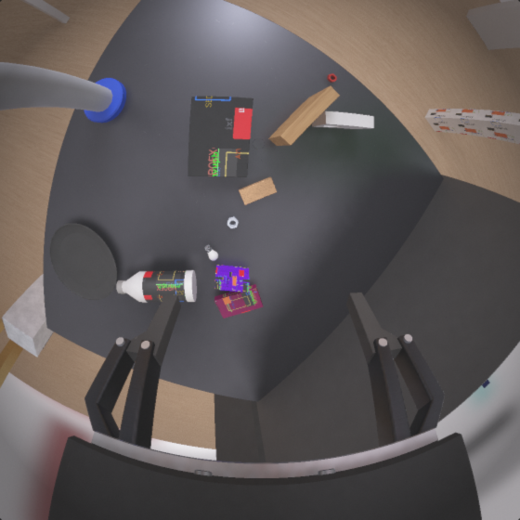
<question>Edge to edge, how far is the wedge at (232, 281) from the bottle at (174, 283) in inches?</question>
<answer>2 inches</answer>
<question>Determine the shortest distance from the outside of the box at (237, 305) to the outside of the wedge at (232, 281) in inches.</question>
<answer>1 inch</answer>
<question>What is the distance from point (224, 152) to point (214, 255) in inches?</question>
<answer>8 inches</answer>
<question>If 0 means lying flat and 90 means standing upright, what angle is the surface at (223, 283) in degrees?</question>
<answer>68 degrees</answer>
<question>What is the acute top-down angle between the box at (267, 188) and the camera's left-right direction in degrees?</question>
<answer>22 degrees</answer>
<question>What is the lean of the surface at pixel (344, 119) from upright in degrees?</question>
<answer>90 degrees</answer>
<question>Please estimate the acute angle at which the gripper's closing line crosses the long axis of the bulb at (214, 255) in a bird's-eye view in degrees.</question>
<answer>62 degrees</answer>
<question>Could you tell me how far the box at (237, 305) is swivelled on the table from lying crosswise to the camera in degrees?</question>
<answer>16 degrees</answer>
